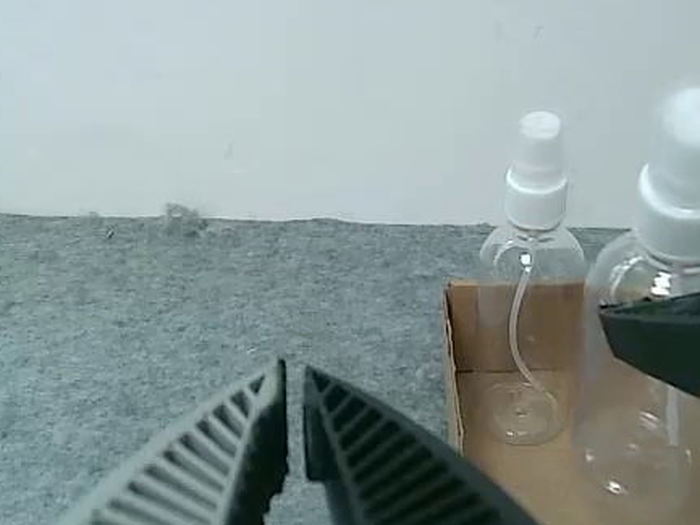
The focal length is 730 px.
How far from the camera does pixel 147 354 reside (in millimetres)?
396

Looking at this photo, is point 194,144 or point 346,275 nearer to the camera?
point 346,275

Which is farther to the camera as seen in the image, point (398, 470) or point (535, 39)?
point (535, 39)

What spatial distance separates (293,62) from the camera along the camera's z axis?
18.08 inches

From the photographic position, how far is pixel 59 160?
1.706 feet

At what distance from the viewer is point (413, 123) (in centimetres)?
47.0

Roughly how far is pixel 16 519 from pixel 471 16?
35.0cm

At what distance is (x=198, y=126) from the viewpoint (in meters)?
0.492

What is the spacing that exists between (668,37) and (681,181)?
28.2 centimetres

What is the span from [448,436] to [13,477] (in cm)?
19.2

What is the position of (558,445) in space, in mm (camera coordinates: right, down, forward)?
(92, 80, 322)

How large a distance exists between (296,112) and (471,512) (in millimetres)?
413

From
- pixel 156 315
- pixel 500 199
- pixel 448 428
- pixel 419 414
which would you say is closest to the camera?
pixel 448 428

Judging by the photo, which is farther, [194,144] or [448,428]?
[194,144]

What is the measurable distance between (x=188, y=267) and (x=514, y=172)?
266 mm

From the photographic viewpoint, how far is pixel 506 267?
0.955 feet

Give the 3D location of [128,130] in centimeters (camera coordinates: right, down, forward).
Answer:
(-15.1, -9.1, 50.0)

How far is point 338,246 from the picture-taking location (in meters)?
0.483

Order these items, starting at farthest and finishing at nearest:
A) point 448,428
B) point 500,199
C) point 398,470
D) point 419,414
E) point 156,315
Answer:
point 500,199
point 156,315
point 419,414
point 448,428
point 398,470

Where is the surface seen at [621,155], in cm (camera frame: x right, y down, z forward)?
(17.3, -6.8, 46.2)

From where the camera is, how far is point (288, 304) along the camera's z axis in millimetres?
428

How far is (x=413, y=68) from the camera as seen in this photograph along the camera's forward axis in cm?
45.1

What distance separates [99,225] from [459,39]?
28.4 cm
